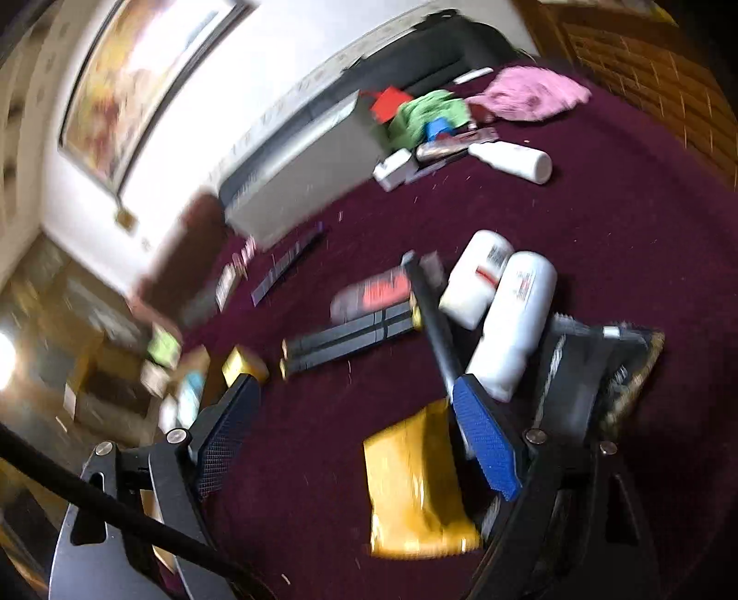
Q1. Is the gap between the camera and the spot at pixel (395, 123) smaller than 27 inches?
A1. yes

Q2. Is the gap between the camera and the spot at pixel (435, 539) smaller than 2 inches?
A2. no

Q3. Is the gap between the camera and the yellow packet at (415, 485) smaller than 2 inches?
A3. no

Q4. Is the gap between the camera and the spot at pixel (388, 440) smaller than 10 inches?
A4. yes

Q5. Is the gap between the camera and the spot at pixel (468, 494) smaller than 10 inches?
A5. yes

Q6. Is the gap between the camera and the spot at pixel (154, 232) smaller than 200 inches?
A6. yes

